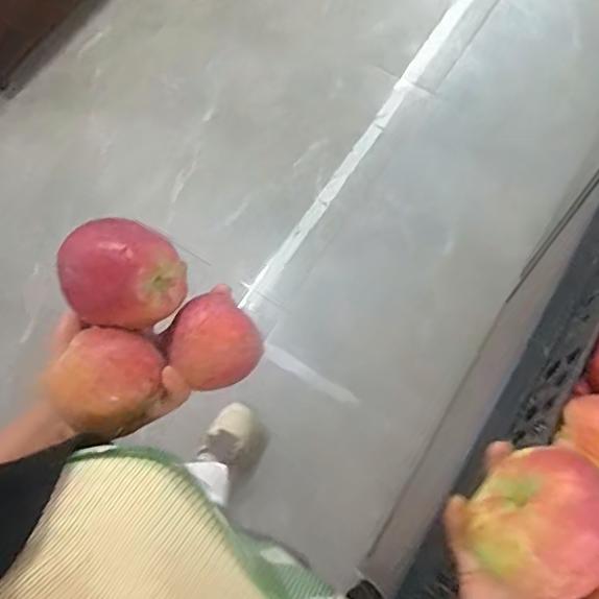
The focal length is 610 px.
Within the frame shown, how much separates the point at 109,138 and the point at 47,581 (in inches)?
63.95

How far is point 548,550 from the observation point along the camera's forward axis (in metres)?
0.316

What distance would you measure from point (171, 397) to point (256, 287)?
1.154m

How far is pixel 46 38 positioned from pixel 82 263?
175.6 cm

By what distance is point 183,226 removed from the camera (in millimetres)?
1586

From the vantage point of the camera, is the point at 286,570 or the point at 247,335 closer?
the point at 286,570

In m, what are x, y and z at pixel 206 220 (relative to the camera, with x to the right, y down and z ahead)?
(-0.245, -0.206, 1.604)

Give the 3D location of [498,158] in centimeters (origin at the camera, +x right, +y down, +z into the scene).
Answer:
(51.4, -36.6, 158.3)

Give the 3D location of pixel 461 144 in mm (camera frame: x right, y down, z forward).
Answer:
(432, -413, 1631)

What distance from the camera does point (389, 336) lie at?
1.528 meters

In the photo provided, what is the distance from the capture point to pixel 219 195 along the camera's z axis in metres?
1.646

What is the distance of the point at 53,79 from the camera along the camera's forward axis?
1.820 m

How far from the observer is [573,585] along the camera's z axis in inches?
12.61

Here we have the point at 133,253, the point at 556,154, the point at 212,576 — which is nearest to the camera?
the point at 212,576

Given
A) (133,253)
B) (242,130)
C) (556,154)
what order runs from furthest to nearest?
(242,130) > (556,154) > (133,253)

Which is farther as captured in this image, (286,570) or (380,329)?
(380,329)

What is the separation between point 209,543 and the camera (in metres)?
0.333

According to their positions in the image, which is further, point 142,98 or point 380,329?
point 142,98

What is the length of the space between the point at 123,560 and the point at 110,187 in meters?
1.507

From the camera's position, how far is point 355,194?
1.657 m

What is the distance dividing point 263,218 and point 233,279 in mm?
198

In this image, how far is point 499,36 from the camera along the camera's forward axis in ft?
5.809

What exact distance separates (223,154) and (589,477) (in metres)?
1.503
